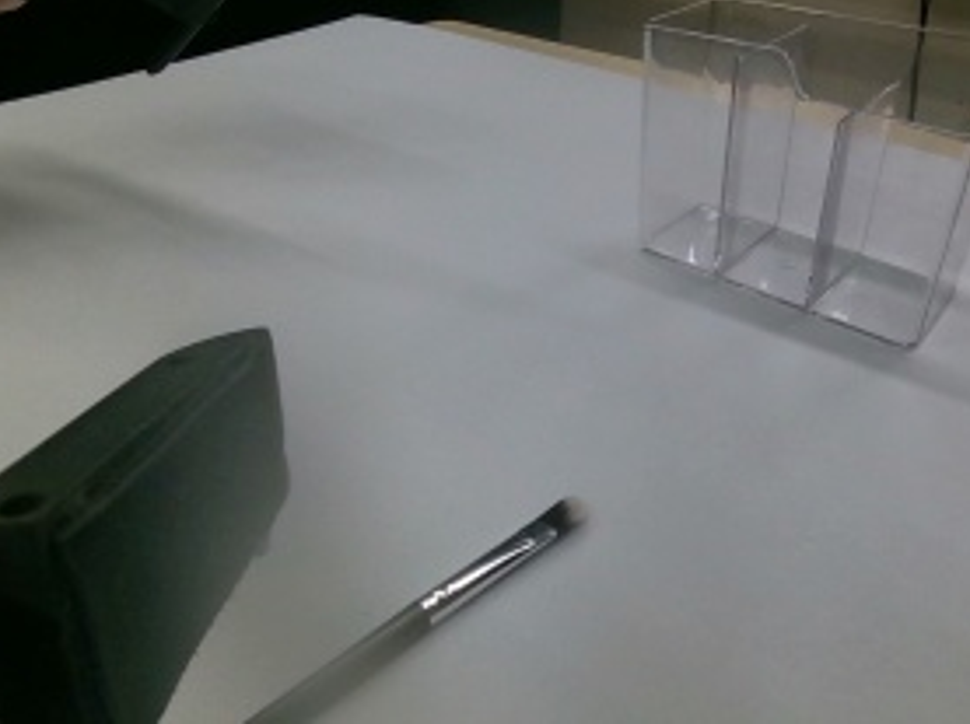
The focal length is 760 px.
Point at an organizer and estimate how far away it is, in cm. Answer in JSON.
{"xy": [817, 120], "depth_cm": 26.3}
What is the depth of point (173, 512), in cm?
6.7
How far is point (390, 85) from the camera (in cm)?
53.8
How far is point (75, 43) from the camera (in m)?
0.860
